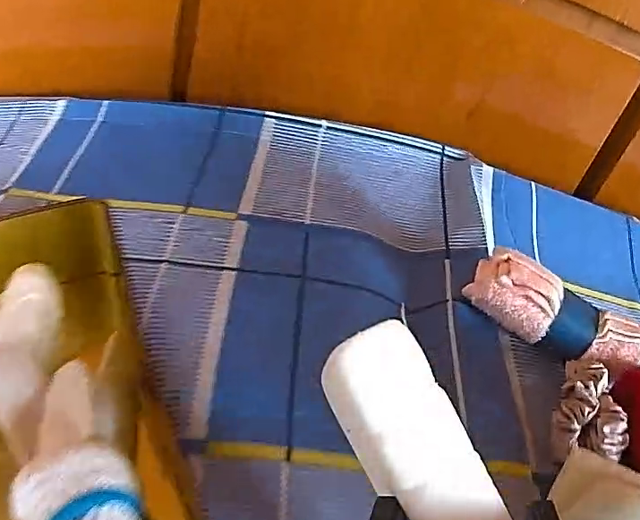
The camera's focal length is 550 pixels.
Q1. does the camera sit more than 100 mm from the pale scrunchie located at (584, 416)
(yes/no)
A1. yes

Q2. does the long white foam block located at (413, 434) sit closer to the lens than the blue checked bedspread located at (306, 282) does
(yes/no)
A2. yes

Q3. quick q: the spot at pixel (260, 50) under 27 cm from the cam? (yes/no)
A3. no

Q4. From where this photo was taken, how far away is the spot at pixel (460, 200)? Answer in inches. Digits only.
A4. 15.0

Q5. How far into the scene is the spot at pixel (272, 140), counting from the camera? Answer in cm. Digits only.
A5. 40.1

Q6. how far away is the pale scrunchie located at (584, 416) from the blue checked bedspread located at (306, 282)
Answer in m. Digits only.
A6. 0.163

